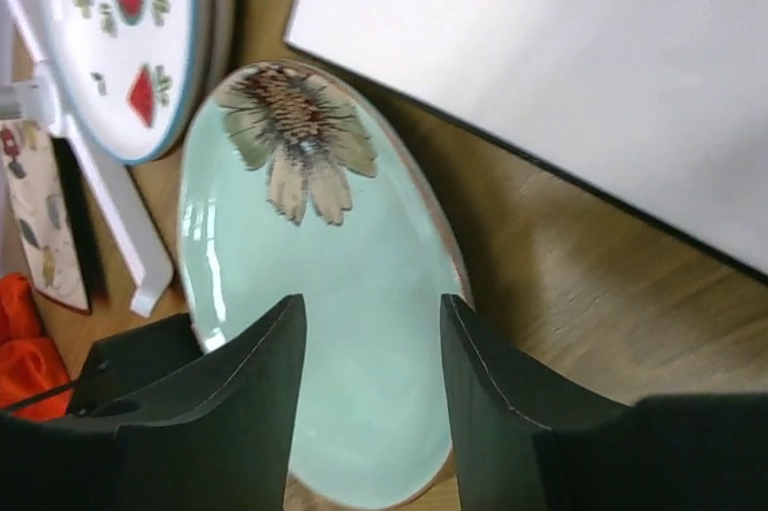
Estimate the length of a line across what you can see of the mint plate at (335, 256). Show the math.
Actual size ≈ 18.7 cm
Opposite edges: (223, 82), (426, 488)
Apparent size = √((426 - 223)² + (488 - 82)²) = 454 px
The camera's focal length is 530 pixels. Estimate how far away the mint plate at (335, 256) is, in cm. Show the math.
Distance = focal length × actual size / apparent size = 530 × 18.7 / 454 = 21.8 cm
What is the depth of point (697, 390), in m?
0.143
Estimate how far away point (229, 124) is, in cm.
24.7
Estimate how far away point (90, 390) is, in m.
0.354
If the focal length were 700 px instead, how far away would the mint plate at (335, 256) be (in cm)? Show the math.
Distance = focal length × actual size / apparent size = 700 × 18.7 / 454 = 28.8 cm
